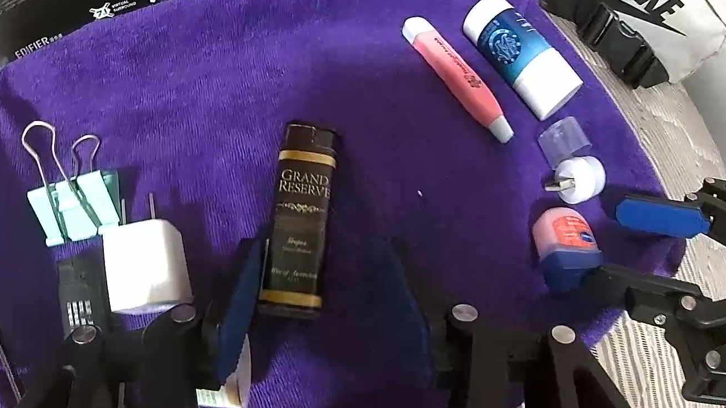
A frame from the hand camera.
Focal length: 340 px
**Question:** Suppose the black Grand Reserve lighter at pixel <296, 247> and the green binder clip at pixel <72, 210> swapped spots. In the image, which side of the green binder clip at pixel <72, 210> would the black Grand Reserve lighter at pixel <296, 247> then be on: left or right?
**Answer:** Left

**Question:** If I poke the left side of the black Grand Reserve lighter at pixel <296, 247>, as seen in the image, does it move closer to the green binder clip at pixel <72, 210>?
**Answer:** No

